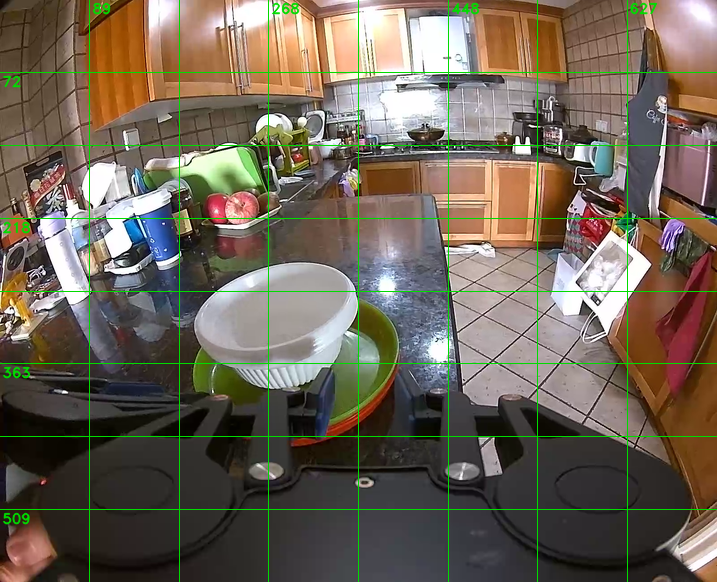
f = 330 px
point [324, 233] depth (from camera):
649 mm
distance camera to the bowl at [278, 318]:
305 mm
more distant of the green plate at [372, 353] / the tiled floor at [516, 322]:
the tiled floor
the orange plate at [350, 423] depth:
237 mm
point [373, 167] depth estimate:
2694 mm
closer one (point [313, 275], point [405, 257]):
point [313, 275]
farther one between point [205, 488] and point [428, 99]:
point [428, 99]
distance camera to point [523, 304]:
2107 mm
